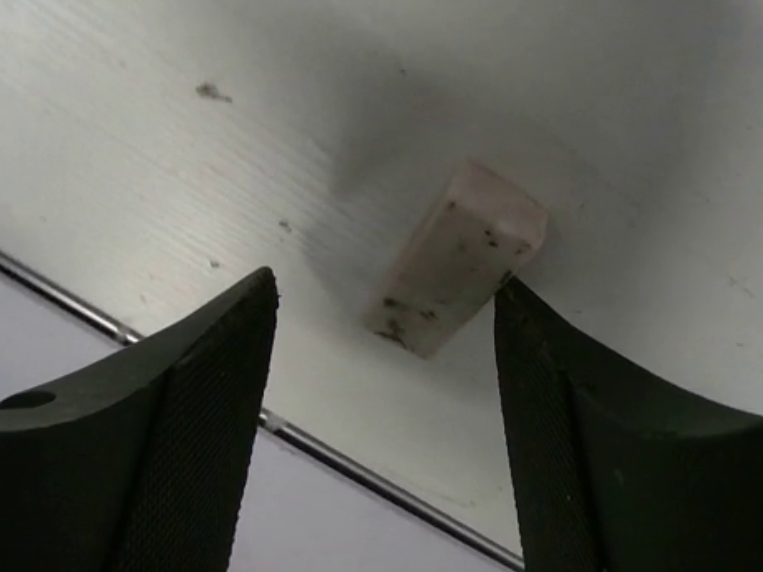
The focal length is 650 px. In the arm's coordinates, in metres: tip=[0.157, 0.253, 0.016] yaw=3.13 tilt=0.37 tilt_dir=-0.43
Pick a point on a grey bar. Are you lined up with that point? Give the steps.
Grey bar: pixel (456, 257)
Where the gripper would land: (384, 284)
Offset right in the picture: about 0.017 m
Offset up in the picture: about 0.014 m
Picture right, in the arm's axes = (cos(yaw), sin(yaw)) = (cos(3.13), sin(3.13)) = (-1.000, 0.012)
Picture up, in the arm's axes = (-sin(yaw), cos(yaw)) = (-0.012, -1.000)
Move = offset right * picture right + offset up * picture up = 0.017 * (-1.000, 0.012) + 0.014 * (-0.012, -1.000) = (-0.017, -0.014) m
Target = tip + move = (0.157, 0.253) + (-0.017, -0.014) = (0.140, 0.239) m
Length of the move = sqrt((-0.017)^2 + (-0.014)^2) = 0.022 m
Lined up (within 0.02 m)? 0.022 >= 0.02, so no
